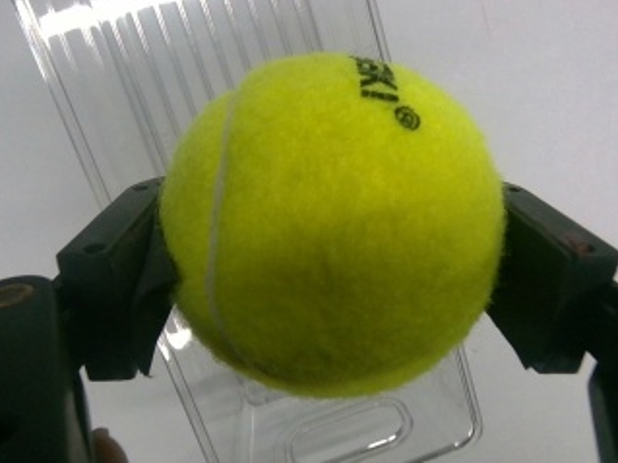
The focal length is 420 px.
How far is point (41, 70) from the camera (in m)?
0.185
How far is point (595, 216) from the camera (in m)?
0.231
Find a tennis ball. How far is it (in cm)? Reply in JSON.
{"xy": [330, 208], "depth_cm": 5.6}
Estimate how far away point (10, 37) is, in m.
0.182
